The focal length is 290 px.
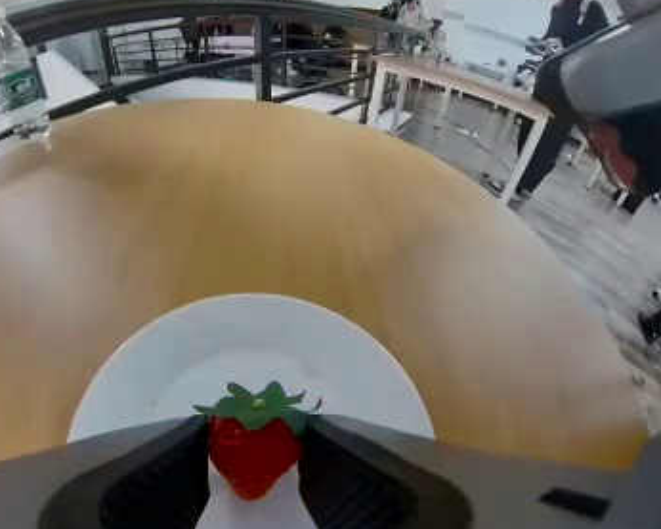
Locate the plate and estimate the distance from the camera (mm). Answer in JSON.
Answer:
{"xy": [253, 352], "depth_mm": 132}

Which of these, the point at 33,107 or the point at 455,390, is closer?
the point at 455,390

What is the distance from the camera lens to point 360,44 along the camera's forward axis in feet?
9.39

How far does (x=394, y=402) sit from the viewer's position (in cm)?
12.6

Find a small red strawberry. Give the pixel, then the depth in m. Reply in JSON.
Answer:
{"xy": [256, 445], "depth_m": 0.083}

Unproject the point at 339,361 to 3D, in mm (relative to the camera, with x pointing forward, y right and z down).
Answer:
(136, 5, 47)

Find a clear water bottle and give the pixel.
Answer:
(20, 75)

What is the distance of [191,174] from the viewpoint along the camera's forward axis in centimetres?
25.0

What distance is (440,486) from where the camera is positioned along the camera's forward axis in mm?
51

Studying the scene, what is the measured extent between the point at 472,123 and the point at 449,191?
394.7 centimetres

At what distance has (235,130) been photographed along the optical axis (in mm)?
344

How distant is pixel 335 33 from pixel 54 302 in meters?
3.91

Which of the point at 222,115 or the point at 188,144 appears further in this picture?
the point at 222,115

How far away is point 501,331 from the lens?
0.593 ft

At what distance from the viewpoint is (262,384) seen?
12.2 centimetres

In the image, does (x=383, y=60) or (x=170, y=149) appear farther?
(x=383, y=60)

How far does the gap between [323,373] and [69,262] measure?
187 mm

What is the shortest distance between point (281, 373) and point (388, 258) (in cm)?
11.6

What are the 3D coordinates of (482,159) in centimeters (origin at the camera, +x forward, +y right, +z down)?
(268.4, 148.2, -98.5)

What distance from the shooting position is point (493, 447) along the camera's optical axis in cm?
12.7
